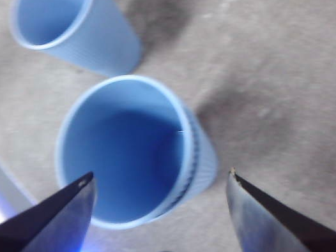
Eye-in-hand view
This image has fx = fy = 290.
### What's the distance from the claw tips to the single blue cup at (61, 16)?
roughly 8.6 inches

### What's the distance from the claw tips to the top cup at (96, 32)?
roughly 6.0 inches

